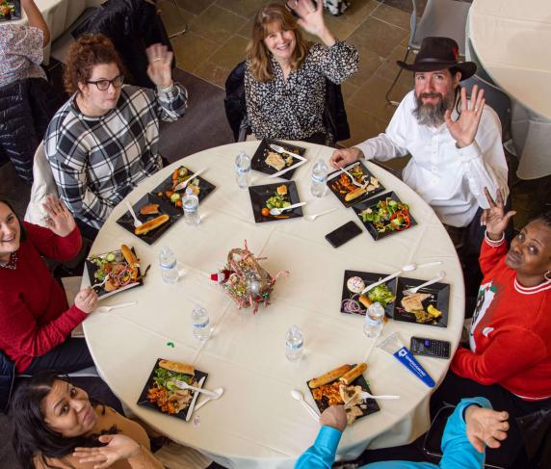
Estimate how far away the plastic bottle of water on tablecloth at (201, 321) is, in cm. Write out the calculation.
Edge pixels: (199, 305), (202, 340)
Real span ≈ 13.9 cm
Apparent span = sqrt((202 - 199)^2 + (340 - 305)^2) = 35 px
Focal length ≈ 570 px
Distance from the camera = focal length * real span / apparent span = 570 * 13.9 / 35 = 226.4 cm
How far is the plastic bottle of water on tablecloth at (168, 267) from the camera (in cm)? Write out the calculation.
Edge pixels: (166, 246), (171, 283)
Real span ≈ 15.9 cm
Apparent span = sqrt((171 - 166)^2 + (283 - 246)^2) = 37 px
Distance from the camera = focal length * real span / apparent span = 570 * 15.9 / 37 = 244.9 cm
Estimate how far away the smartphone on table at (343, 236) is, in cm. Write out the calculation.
Edge pixels: (329, 243), (358, 225)
Real span ≈ 15.4 cm
Apparent span = sqrt((358 - 329)^2 + (243 - 225)^2) = 34 px
Distance from the camera = focal length * real span / apparent span = 570 * 15.4 / 34 = 258.2 cm
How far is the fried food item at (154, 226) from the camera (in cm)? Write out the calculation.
Edge pixels: (135, 234), (168, 215)
Real span ≈ 17.6 cm
Apparent span = sqrt((168 - 135)^2 + (234 - 215)^2) = 38 px
Distance from the camera = focal length * real span / apparent span = 570 * 17.6 / 38 = 264.0 cm
